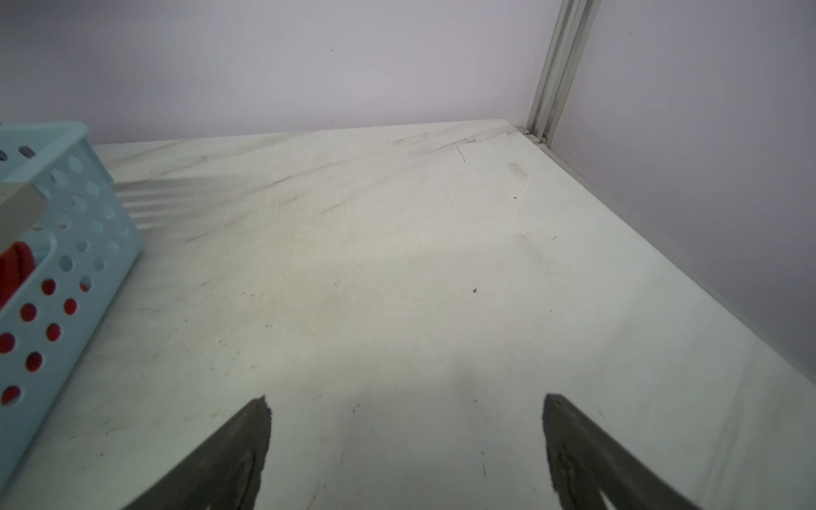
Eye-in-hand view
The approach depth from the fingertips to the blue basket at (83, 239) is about 0.079 m.
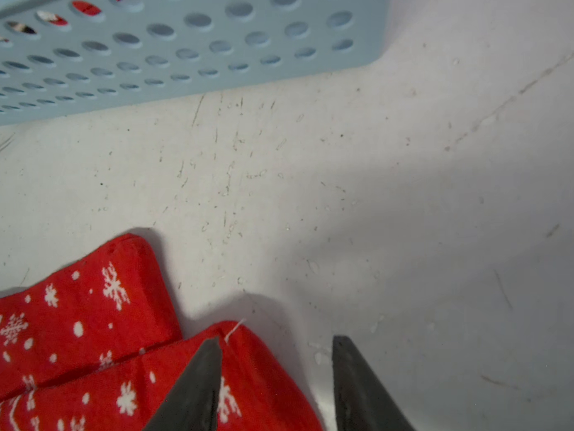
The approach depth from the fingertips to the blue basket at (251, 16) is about 0.041 m.
